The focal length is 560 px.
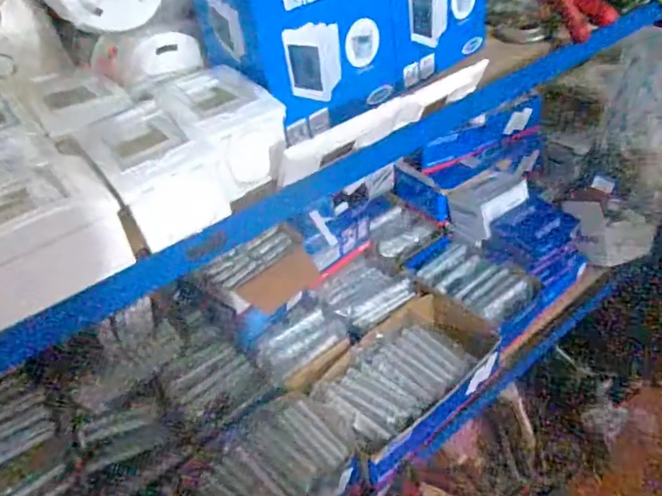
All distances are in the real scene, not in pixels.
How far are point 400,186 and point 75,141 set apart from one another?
0.794m

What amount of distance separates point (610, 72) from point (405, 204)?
533 mm

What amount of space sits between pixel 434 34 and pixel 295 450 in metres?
0.574

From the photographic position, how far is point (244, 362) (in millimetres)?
917

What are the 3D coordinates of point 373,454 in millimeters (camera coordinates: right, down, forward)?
(59, 282, 784)

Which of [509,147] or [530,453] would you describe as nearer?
[509,147]

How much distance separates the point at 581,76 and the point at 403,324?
70.8 centimetres

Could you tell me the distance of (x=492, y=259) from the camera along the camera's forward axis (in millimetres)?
1025

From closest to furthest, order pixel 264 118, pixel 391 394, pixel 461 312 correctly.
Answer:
pixel 264 118, pixel 391 394, pixel 461 312

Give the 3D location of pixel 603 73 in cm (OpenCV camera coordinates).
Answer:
(59.5, -38.1, 116.4)

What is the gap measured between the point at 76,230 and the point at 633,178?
1091 millimetres

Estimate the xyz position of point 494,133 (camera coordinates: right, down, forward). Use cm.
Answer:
(34.4, -24.0, 113.8)

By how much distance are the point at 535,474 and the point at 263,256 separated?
0.868 m

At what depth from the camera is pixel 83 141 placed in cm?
41.5

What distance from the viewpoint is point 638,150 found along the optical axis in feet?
3.770

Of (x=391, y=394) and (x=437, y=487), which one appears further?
(x=437, y=487)

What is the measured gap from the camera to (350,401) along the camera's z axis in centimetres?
84.5

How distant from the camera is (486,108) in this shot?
108.9 cm

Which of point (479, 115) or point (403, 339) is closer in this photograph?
point (403, 339)

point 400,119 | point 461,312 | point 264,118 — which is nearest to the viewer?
point 264,118

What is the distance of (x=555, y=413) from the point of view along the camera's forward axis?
1.443 meters

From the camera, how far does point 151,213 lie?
38.4 centimetres

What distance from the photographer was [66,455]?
0.848 m
